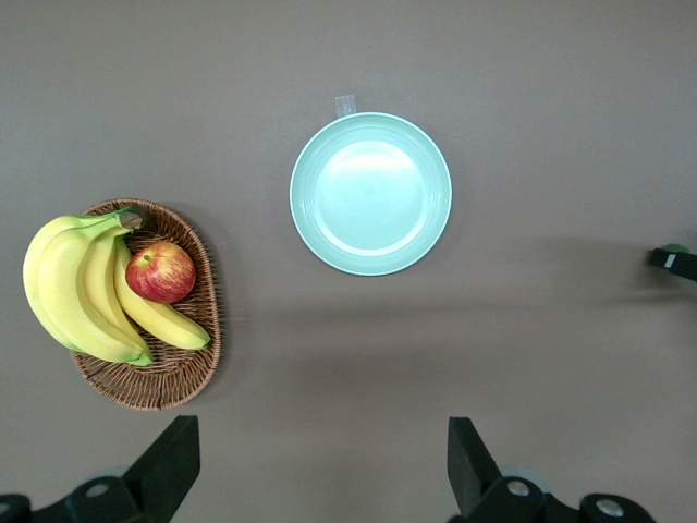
What direction, left or right, puts the gripper in line with the pale green plate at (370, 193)? Reply in plain English.

Hmm, right.

If we only count the gripper's forward direction, how far is the pale green plate from the fingertips? Measure in centimeters. Reply in plain English.

38.3 cm.

